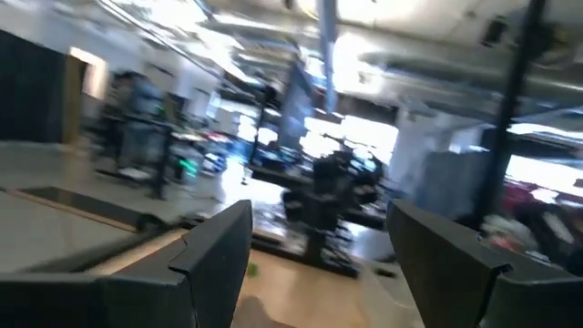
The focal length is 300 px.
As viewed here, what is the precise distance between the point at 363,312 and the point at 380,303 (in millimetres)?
89

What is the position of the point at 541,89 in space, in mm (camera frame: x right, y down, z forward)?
(3207, -1001, 3779)

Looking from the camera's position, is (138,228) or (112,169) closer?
(138,228)

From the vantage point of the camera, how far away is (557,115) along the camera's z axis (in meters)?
4.07

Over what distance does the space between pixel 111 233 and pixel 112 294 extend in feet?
9.90

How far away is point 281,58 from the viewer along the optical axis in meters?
4.85

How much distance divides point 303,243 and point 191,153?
4.33 m

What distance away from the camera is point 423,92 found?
4865 millimetres

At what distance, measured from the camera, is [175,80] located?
16.370ft

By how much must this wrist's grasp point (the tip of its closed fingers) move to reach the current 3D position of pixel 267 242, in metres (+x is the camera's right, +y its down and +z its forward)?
(-0.082, 0.187, 0.693)

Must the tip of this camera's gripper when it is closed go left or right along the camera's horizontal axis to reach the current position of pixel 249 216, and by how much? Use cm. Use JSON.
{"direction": "left", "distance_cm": 2.5}

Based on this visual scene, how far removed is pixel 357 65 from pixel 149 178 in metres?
3.62

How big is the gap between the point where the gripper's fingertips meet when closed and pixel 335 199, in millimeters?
464

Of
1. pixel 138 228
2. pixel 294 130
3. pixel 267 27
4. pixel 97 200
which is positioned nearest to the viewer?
pixel 138 228

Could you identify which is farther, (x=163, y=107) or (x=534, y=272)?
(x=163, y=107)

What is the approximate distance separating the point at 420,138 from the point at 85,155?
5.26 metres

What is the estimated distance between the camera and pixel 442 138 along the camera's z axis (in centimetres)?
473.1

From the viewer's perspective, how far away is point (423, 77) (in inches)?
181.77

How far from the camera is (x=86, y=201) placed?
311.7 cm

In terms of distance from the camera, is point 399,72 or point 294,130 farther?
point 399,72

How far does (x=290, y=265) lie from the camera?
72.7 centimetres

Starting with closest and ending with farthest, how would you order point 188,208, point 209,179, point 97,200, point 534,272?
point 534,272 → point 97,200 → point 188,208 → point 209,179

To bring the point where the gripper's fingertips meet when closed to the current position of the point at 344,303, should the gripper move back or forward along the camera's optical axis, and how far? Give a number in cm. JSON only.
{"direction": "forward", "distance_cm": 49.6}

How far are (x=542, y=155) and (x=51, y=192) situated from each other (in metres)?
6.21

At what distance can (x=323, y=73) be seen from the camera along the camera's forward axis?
185.35 inches

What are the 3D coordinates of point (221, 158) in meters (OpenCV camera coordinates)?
(-1.251, -0.140, 5.127)

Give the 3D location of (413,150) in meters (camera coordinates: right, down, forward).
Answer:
(1.943, -0.265, 4.800)
